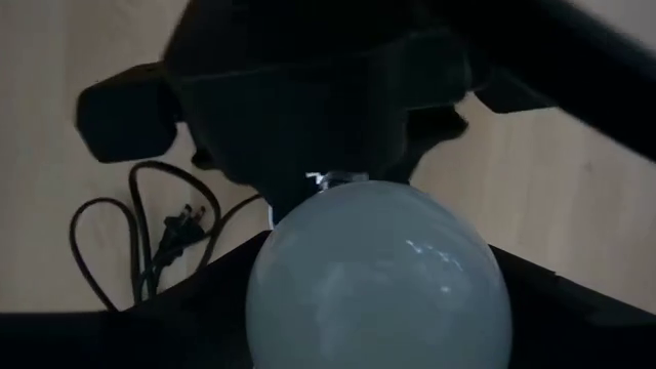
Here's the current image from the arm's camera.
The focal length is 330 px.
Input: Nearer to camera: the spot at pixel (121, 220), or the spot at pixel (582, 191)? Answer in a sentence.
Output: For the spot at pixel (121, 220) versus the spot at pixel (582, 191), closer to the camera is the spot at pixel (121, 220).
Input: Nearer to camera: the spot at pixel (174, 174), or the spot at pixel (329, 134)? Answer in a sentence.
Output: For the spot at pixel (174, 174) versus the spot at pixel (329, 134), closer to the camera is the spot at pixel (329, 134).
Input: Nearer to camera: the spot at pixel (217, 288), or the spot at pixel (37, 103)? Answer in a sentence.
Output: For the spot at pixel (217, 288) versus the spot at pixel (37, 103), closer to the camera is the spot at pixel (217, 288).
